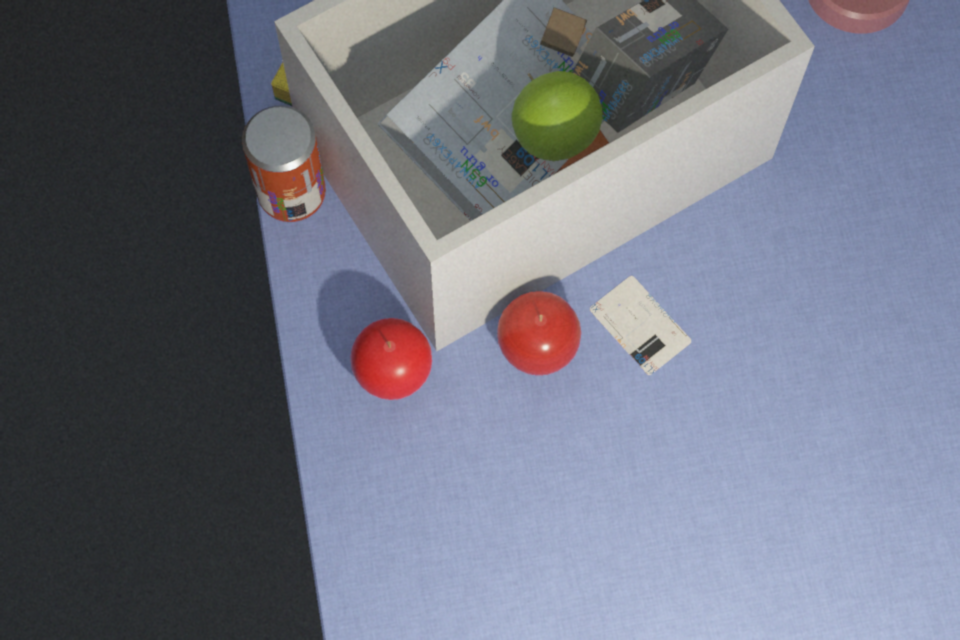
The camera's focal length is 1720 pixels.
Operator: i need the depth for the surface at (91, 609)
Robot: ~7.6 feet
Operator: Need depth of the card @ (640, 325) from the camera.
Robot: ~5.3 feet
Operator: Distance, the can @ (284, 163) to the card @ (640, 325)?
Robot: ~1.2 feet
Operator: Can you tell how far the block @ (563, 32) is from the camera?
Robot: ~5.0 feet
